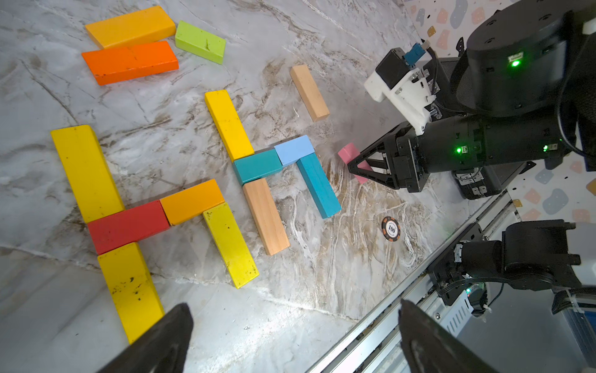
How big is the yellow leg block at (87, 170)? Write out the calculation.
Physical size ≈ 9.0 cm
Opposite edges: (70, 127), (105, 216)
Size in pixels = √((105 - 70)² + (216 - 127)²) = 96 px
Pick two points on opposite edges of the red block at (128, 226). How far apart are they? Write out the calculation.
Physical size ≈ 3.0 cm
Opposite edges: (123, 211), (134, 241)
Size in pixels = √((134 - 123)² + (241 - 211)²) = 32 px
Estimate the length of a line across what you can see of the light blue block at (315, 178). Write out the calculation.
Physical size ≈ 8.9 cm
Opposite edges: (305, 156), (333, 214)
Size in pixels = √((333 - 305)² + (214 - 156)²) = 64 px
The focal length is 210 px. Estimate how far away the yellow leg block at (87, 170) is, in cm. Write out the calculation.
Depth = focal length × physical size / size in pixels = 210 × 9.0 / 96 = 19.7 cm
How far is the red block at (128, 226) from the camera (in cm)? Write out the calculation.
Depth = focal length × physical size / size in pixels = 210 × 3.0 / 32 = 19.7 cm
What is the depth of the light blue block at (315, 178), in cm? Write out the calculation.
Depth = focal length × physical size / size in pixels = 210 × 8.9 / 64 = 29.2 cm
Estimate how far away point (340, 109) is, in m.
0.382
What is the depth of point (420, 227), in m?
0.393
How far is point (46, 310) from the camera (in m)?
0.178
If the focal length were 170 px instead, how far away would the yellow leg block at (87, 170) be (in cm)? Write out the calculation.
Depth = focal length × physical size / size in pixels = 170 × 9.0 / 96 = 15.9 cm
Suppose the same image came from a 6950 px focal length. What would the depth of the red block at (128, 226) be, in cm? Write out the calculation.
Depth = focal length × physical size / size in pixels = 6950 × 3.0 / 32 = 651.6 cm
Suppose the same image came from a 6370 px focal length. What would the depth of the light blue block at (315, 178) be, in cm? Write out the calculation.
Depth = focal length × physical size / size in pixels = 6370 × 8.9 / 64 = 885.8 cm
